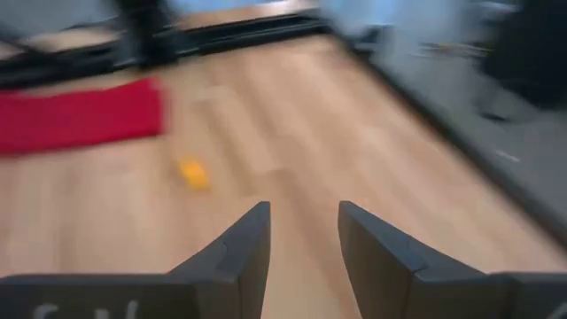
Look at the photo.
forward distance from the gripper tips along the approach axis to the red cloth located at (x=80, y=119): 312 millimeters
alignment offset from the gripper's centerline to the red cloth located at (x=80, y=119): Left by 304 millimeters / down by 32 millimeters
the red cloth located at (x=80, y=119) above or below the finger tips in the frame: Above
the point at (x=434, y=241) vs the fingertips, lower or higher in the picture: Lower
